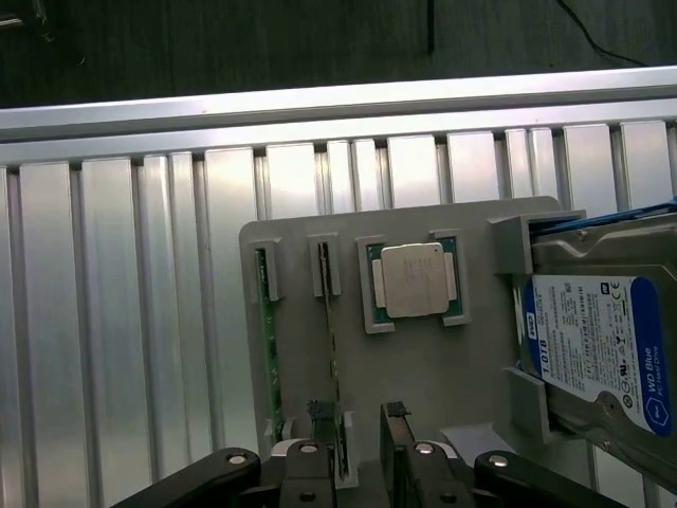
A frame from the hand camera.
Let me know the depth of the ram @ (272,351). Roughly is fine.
Roughly 0.24 metres
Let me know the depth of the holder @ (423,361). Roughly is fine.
Roughly 0.26 metres
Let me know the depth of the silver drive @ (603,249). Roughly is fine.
Roughly 0.17 metres
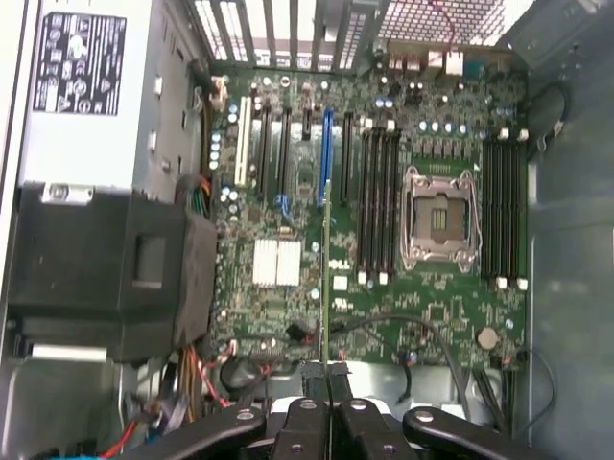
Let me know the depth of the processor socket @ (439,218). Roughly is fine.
Roughly 0.37 metres
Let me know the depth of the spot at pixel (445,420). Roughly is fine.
Roughly 0.10 metres
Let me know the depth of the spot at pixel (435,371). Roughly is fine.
Roughly 0.37 metres
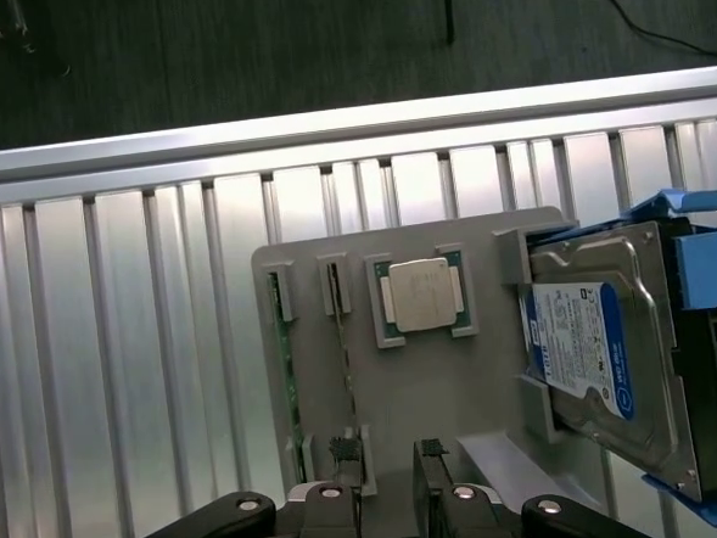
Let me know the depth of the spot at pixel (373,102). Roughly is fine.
Roughly 1.18 metres
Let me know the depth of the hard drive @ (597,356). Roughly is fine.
Roughly 0.22 metres
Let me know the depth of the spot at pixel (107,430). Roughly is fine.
Roughly 0.31 metres
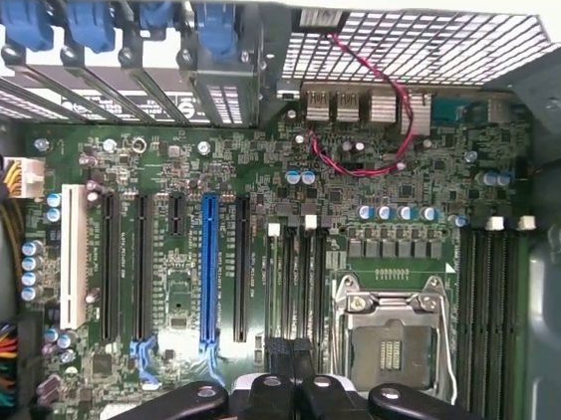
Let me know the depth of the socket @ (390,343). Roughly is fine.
Roughly 0.25 metres
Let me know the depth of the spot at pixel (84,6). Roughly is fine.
Roughly 0.12 metres
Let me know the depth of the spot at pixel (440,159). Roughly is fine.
Roughly 0.25 metres
